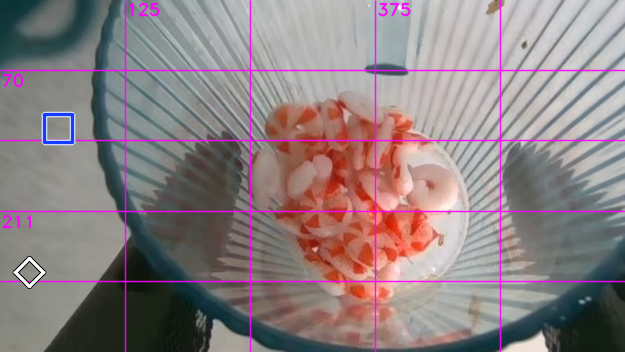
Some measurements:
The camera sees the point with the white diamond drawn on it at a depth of 28.8 cm.
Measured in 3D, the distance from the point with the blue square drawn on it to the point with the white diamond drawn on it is 9.3 cm.
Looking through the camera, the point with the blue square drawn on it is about 28.7 cm away.
